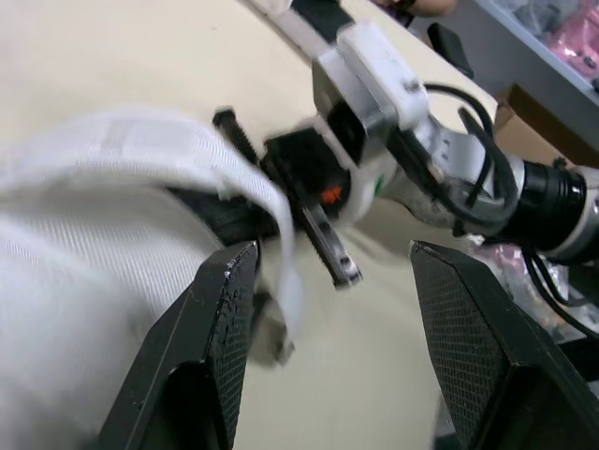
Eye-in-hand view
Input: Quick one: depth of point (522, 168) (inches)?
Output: Its depth is about 9.6 inches.
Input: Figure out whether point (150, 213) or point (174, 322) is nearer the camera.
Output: Point (174, 322) is the nearer one.
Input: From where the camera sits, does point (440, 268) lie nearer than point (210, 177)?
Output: yes
